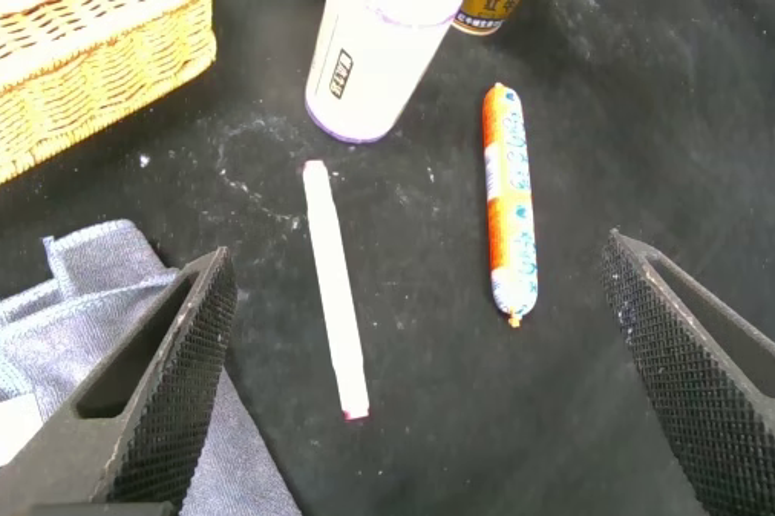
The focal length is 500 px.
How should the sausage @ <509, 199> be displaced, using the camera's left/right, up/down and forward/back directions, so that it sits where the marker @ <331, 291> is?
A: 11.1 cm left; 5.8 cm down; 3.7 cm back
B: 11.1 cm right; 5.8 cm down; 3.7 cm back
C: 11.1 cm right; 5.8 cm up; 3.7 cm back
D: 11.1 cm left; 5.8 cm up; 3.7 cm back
A
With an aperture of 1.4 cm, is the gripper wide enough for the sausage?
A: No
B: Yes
A
